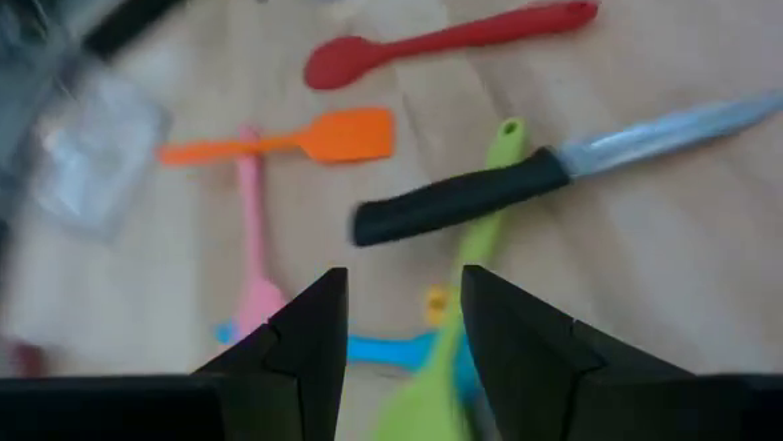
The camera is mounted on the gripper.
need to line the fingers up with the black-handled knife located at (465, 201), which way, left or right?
Easy: right.
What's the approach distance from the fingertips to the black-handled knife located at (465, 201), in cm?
Still 7.9 centimeters.
